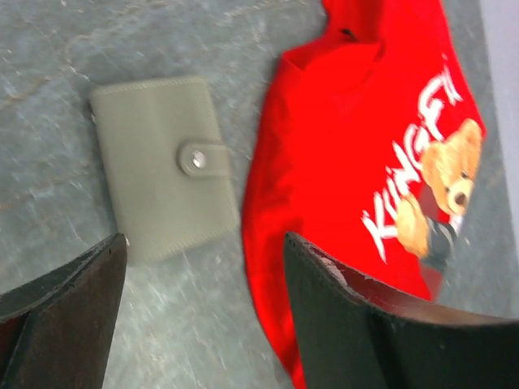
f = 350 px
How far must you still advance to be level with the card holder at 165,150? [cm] 7.4 centimeters
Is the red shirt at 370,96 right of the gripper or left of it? Right
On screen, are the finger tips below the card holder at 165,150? Yes
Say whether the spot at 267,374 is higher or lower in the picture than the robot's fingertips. Lower
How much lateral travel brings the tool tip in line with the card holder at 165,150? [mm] Left by 23 millimeters
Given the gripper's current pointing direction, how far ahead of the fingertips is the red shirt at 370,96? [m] 0.199 meters
